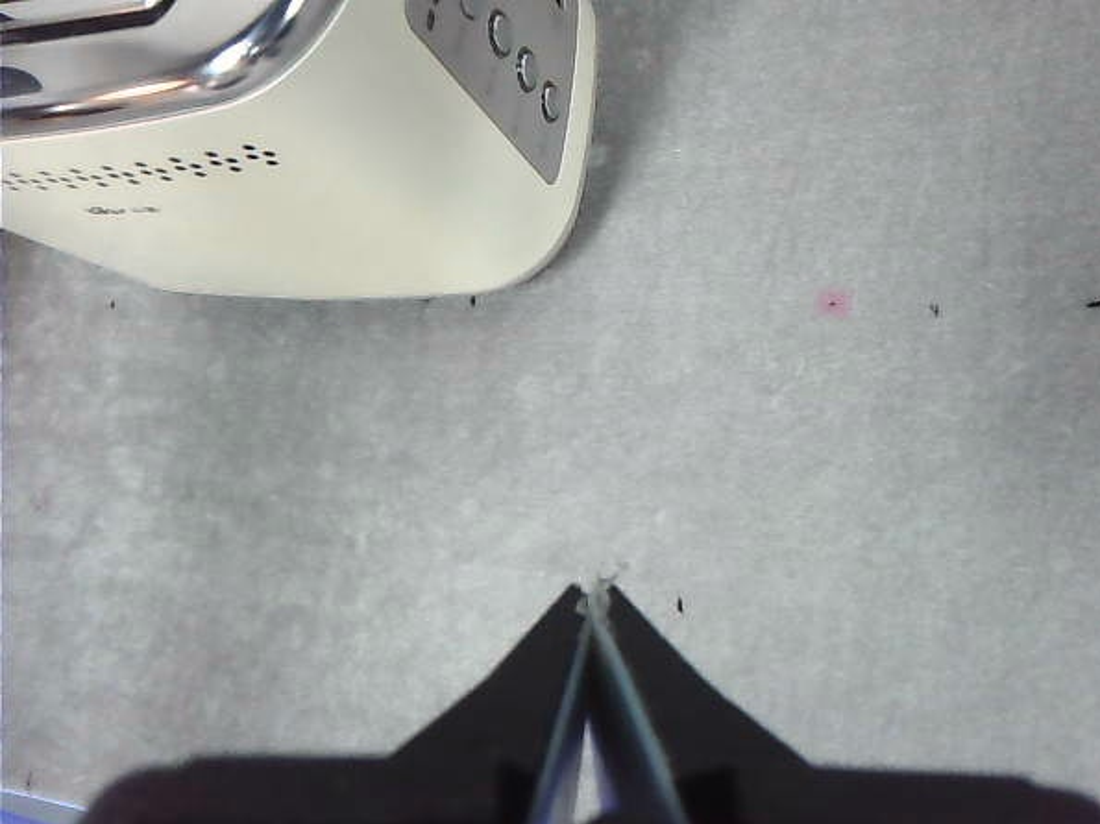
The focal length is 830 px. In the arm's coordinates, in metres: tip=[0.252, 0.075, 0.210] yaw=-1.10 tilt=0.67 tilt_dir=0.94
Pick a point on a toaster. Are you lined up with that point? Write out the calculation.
Toaster: at (280, 167)
Where the gripper would land if it went straight down: (779, 618)
Gap right in the image ≈ -0.119 m
Gap up in the image ≈ 0.127 m
Image right, in the arm's axes = (cos(yaw), sin(yaw)) = (cos(-1.10), sin(-1.10)) = (0.454, -0.891)
Image up, in the arm's axes = (-sin(yaw), cos(yaw)) = (0.891, 0.454)
Move = gap right · image right + gap up · image up = -0.119 · (0.454, -0.891) + 0.127 · (0.891, 0.454) = (0.059, 0.164) m
Goal = tip + move = (0.252, 0.075) + (0.059, 0.164) = (0.311, 0.239) m
Distance to move = √(0.059² + 0.164²) = 0.174 m
Lined up (within 0.02 m)? 0.174 ≥ 0.02, so no
